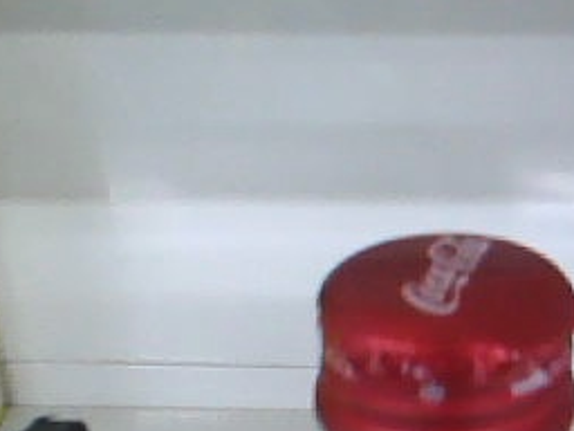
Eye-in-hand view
Prompt: If I'm looking through this camera, how far away is the point at 563,21? A rough figure will do. Tell me briefly.
Response: I'd estimate 37 cm.

Prompt: Between the point at 128,7 and the point at 454,322, which is further from where the shot was taken? Tell me briefly.
Response: That's the point at 128,7.

Prompt: distance camera the point at 512,187
A rough figure will do. Tell me briefly.
Response: Estimated at 40 cm.

Prompt: Tell me how far it is between the point at 454,322 and the point at 128,7. A rough figure will do. Tell me briefly.
Response: roughly 31 cm

